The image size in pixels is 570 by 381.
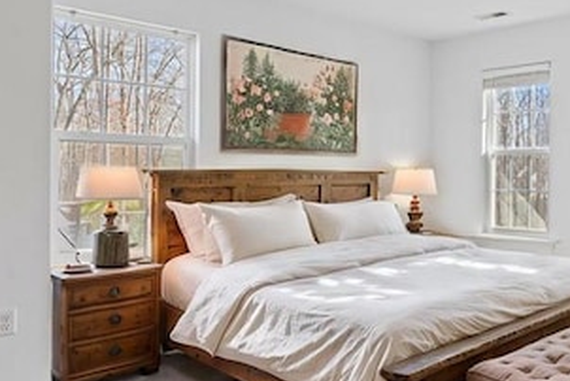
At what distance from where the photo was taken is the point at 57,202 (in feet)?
12.3

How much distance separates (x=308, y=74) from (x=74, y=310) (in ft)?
7.87

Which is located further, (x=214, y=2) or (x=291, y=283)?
(x=214, y=2)

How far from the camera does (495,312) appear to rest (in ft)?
8.12

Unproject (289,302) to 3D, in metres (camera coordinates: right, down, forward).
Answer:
(0.04, 0.49, 2.71)

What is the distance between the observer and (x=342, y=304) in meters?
2.53

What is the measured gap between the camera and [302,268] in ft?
10.4

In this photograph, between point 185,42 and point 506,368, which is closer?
point 506,368

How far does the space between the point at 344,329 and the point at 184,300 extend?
146 cm

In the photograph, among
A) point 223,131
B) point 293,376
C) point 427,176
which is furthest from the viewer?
point 427,176

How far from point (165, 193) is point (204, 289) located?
92 cm

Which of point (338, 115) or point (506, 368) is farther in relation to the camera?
point (338, 115)

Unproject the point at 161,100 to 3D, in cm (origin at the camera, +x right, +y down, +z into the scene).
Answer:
(-78, -60, 414)

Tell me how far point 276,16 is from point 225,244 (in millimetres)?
1945

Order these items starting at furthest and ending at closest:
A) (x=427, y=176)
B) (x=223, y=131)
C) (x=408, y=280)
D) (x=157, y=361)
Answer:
(x=427, y=176) > (x=223, y=131) > (x=157, y=361) > (x=408, y=280)

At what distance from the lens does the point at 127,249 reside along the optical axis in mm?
3603

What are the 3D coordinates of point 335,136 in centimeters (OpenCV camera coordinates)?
(43, -45, 492)

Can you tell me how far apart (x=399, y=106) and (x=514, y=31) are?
126cm

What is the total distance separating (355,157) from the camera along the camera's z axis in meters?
5.11

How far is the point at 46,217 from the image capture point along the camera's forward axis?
3.19m

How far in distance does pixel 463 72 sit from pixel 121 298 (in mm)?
3572

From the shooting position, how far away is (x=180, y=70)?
4.21 meters

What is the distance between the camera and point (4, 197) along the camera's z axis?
3.06 metres
